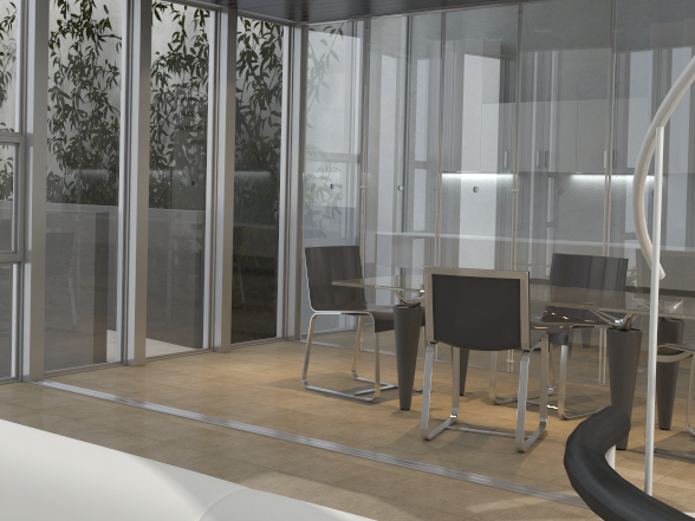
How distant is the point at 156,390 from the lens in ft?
21.8

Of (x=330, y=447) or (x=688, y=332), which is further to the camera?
(x=688, y=332)

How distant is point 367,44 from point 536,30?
146 centimetres

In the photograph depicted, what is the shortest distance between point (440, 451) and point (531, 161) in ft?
9.52

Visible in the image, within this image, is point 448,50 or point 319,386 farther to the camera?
point 448,50

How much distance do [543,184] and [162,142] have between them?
9.13 ft

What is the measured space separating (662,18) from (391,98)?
7.06ft

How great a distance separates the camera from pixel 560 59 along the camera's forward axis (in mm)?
7432

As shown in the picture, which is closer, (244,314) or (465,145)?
(465,145)

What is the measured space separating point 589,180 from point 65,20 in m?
3.75

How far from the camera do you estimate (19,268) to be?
6.73m

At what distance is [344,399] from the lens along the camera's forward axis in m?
6.56

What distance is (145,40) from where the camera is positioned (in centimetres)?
735

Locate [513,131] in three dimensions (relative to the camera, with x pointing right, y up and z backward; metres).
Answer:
(1.19, 0.93, -7.64)

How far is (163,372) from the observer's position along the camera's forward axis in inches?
286

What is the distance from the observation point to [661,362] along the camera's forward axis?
561 centimetres

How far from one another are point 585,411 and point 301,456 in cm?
206

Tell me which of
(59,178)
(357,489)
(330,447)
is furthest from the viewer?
(59,178)

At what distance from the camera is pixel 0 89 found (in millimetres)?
6517

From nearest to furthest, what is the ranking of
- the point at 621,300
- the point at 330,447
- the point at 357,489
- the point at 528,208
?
1. the point at 357,489
2. the point at 330,447
3. the point at 621,300
4. the point at 528,208

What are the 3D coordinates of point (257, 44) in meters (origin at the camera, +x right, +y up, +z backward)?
(-0.74, 1.77, -8.49)

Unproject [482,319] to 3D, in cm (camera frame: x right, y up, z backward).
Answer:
(68, -30, -542)

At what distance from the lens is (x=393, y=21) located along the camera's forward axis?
823cm
